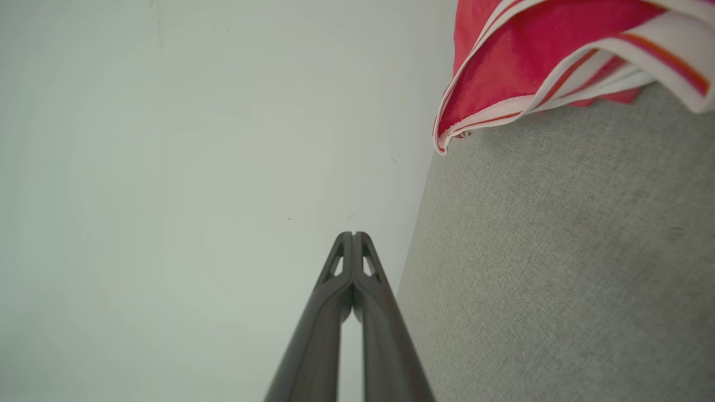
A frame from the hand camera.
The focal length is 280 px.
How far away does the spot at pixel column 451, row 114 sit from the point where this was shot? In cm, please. Depth: 16.5 cm.
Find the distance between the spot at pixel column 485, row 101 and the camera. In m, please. About 0.155 m from the camera.
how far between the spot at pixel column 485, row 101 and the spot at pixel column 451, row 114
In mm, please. Just about 20 mm.
